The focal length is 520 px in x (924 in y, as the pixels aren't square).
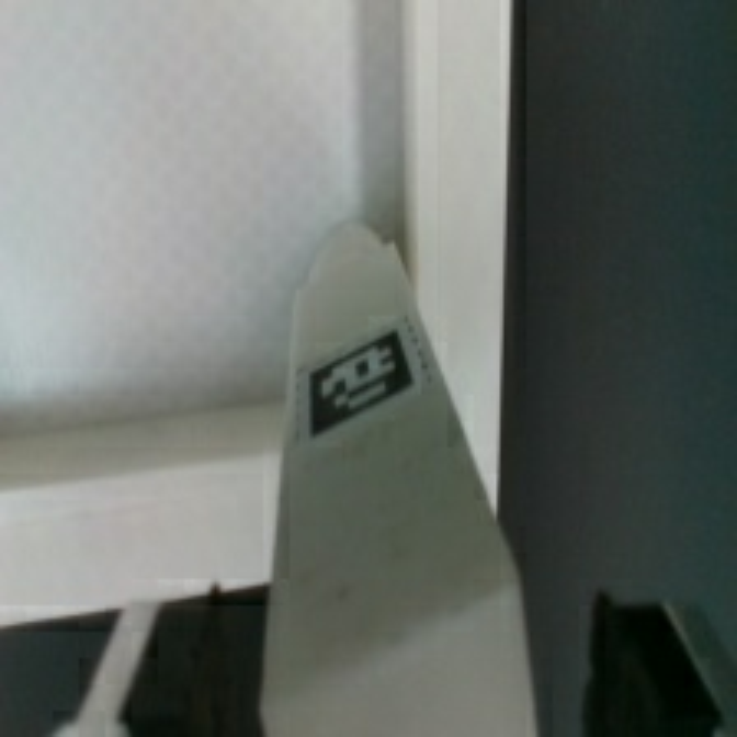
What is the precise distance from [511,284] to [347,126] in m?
0.070

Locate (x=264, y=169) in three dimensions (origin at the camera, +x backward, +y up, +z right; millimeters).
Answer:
(-175, 37, -37)

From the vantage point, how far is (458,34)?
15.0cm

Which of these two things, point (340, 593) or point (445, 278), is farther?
point (445, 278)

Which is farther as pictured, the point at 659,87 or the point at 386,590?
the point at 659,87

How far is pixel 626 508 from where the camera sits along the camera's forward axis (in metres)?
0.221

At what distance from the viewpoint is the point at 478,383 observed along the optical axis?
17.1cm

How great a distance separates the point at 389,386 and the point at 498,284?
73 mm

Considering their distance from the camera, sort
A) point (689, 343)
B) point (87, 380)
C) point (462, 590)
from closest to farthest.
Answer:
1. point (462, 590)
2. point (87, 380)
3. point (689, 343)

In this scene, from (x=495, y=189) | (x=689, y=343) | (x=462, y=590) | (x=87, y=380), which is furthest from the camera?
(x=689, y=343)

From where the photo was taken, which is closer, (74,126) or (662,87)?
(74,126)

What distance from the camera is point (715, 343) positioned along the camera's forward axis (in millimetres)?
210

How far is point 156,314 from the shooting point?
181 millimetres

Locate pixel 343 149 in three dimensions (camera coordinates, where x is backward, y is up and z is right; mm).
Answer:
(-177, 41, -10)

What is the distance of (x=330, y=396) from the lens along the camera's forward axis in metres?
0.108

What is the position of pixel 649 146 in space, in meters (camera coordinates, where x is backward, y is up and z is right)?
(-0.191, 0.045, 0.101)

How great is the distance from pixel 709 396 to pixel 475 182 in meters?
0.127

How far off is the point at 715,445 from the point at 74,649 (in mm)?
267

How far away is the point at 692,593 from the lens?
234 millimetres

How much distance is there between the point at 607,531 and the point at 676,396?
4.2 centimetres

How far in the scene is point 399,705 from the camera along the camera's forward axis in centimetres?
6.4

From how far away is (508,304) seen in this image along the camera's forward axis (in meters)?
0.197

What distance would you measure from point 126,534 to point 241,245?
2.55 inches
